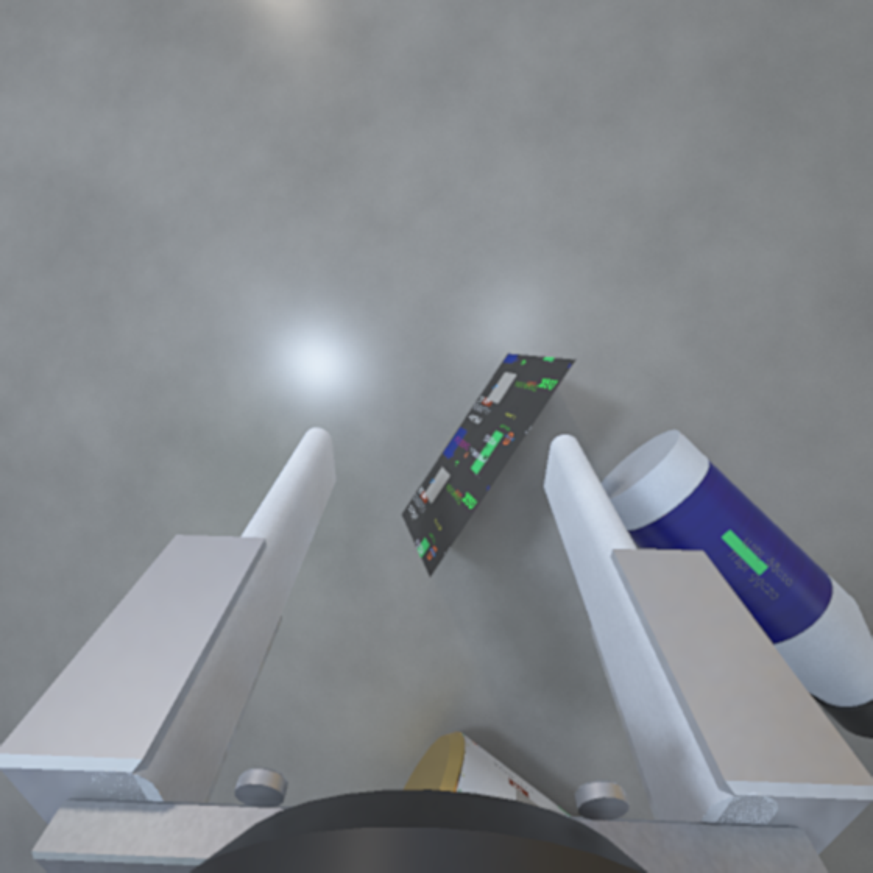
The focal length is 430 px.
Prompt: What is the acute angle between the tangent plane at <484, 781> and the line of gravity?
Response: About 11 degrees

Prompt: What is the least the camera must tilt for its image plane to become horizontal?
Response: About 7 degrees

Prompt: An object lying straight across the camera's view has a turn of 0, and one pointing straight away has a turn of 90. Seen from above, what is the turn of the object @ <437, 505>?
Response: About 56 degrees

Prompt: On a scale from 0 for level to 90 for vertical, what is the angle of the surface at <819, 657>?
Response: About 16 degrees

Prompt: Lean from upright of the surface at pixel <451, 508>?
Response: About 26 degrees

